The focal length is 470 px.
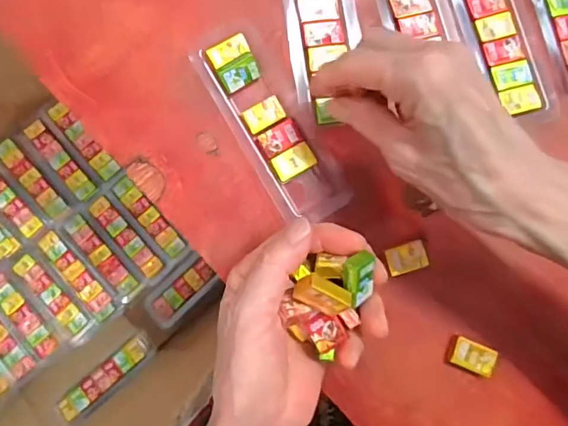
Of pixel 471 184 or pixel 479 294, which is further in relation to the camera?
pixel 479 294

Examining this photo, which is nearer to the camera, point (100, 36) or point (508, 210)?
point (508, 210)

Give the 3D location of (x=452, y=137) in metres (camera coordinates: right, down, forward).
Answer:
(0.073, -0.034, 0.204)

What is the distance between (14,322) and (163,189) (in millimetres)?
441

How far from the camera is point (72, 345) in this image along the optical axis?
0.628 meters

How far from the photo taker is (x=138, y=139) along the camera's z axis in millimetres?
295

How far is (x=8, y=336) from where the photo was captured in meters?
0.613

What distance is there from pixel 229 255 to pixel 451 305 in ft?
0.474

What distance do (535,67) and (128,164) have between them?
0.273 m

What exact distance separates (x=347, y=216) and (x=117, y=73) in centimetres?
17.5

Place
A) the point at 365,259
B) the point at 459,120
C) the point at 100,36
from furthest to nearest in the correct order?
1. the point at 100,36
2. the point at 365,259
3. the point at 459,120

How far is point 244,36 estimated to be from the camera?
0.292 metres

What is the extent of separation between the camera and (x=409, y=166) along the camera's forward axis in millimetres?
224

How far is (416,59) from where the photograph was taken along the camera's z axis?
0.663 ft

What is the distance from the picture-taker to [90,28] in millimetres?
292

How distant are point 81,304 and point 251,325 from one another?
0.461m

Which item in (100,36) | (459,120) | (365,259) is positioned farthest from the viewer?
(100,36)

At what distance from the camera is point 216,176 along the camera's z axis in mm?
301

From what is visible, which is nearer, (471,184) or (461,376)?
(471,184)

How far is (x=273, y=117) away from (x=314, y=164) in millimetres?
40

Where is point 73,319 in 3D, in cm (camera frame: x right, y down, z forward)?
(-27.1, 13.3, 61.9)

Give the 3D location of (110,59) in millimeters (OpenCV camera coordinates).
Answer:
(-113, -101, 292)

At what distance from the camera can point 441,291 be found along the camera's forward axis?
0.311m
